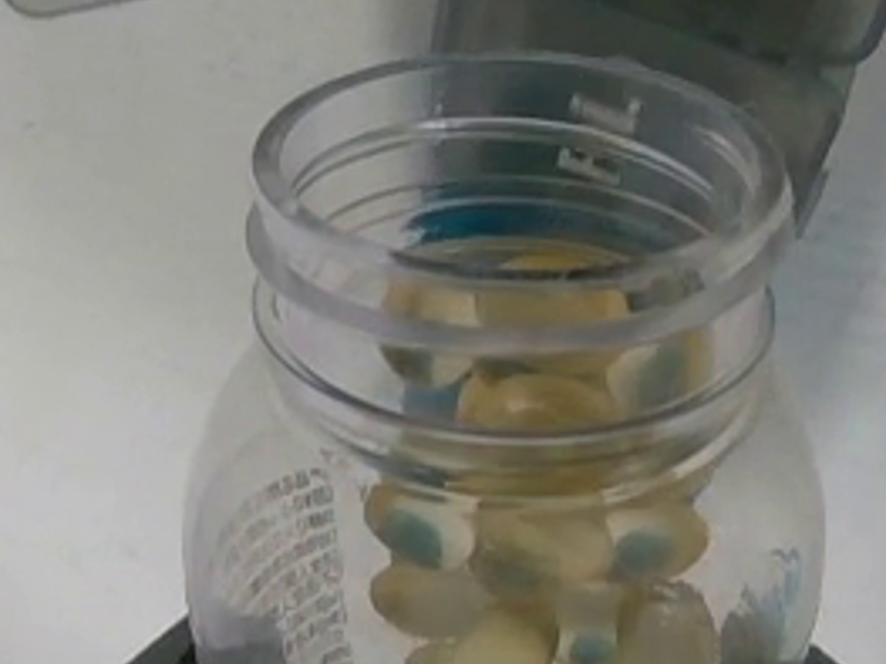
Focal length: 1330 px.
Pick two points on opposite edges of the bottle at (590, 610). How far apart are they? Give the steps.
Real size ≈ 4.9 cm
Edges: (190, 610), (813, 610)
Size in pixels = 813 − 190 = 623 px
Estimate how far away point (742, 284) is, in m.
0.09
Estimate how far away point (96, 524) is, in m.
0.29
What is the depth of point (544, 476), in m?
0.09
